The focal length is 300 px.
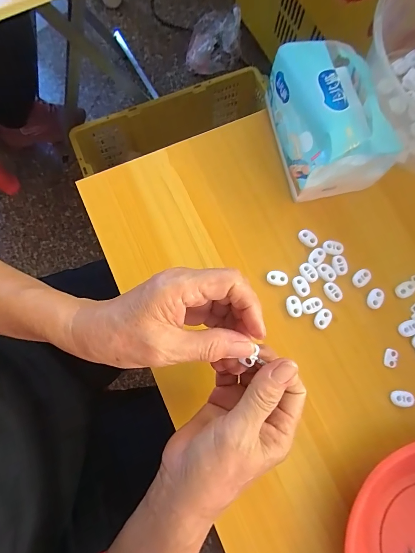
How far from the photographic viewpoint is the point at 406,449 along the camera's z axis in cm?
27.8

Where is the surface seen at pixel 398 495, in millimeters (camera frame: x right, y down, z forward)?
(183, 209, 289)

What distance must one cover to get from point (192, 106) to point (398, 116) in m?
0.501

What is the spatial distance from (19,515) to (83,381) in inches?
6.19

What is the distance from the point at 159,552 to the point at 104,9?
1.402m

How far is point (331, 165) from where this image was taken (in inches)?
11.46

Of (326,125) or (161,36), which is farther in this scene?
(161,36)

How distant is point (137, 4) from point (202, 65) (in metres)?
0.373

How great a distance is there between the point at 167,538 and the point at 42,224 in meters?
0.898

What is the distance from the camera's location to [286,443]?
0.715ft

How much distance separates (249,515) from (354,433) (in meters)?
0.136

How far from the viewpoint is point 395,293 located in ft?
1.083

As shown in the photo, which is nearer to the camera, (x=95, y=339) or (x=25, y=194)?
(x=95, y=339)

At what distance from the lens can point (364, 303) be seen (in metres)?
0.326

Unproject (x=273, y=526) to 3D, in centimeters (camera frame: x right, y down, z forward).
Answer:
(6.7, 25.5, 30.8)

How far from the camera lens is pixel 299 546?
0.303 m

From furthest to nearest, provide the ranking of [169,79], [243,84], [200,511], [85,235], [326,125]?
[169,79], [85,235], [243,84], [326,125], [200,511]

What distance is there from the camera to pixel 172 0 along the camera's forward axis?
1075 mm

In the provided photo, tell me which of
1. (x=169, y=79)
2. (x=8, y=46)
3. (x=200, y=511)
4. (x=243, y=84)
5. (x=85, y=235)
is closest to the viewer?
(x=200, y=511)

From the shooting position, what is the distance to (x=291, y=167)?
1.072 ft

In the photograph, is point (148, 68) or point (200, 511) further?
point (148, 68)

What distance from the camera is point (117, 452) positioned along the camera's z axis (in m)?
0.409

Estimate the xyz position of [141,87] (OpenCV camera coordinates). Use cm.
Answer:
(-20.1, -57.7, 92.2)
